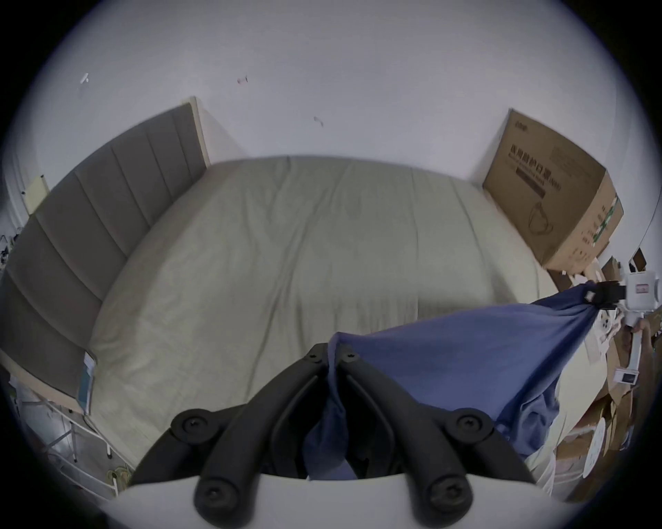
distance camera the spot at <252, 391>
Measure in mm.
251 mm
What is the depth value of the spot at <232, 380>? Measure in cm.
25.8 cm
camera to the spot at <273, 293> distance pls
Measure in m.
0.366 m
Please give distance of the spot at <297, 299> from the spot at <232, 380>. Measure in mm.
187 mm
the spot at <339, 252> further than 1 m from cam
no
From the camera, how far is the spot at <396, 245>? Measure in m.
0.465 m
